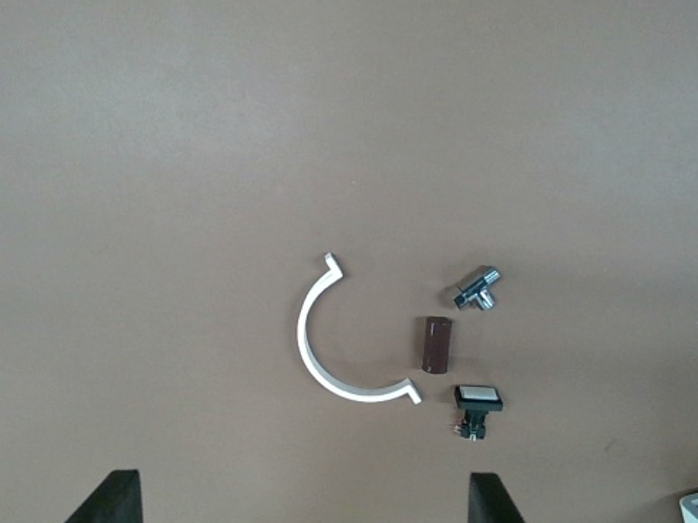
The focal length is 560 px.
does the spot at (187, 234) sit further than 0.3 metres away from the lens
yes
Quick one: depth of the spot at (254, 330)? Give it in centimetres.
~64.6 centimetres
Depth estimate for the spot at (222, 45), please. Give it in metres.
~0.599 metres
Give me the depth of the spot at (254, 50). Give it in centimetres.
~60.0 centimetres
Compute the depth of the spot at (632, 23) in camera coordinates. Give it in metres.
~0.592 metres
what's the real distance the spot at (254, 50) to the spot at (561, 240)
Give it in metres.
~0.393 metres
